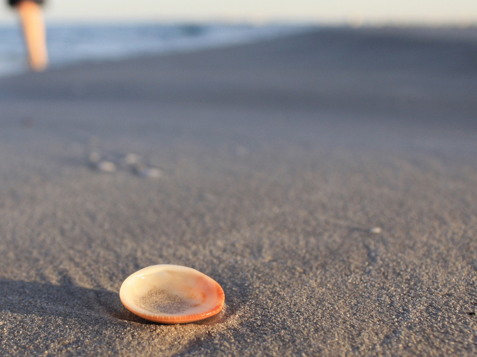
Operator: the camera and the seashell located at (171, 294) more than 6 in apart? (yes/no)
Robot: yes
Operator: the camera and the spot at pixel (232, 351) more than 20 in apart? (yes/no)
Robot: no
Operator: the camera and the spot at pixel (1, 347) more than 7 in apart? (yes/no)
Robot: yes
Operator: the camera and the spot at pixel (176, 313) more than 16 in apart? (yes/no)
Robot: no
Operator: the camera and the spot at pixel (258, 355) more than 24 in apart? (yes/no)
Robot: no
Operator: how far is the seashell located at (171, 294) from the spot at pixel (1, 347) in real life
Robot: 3.1 in
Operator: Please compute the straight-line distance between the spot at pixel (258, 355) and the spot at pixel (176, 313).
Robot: 1.6 in
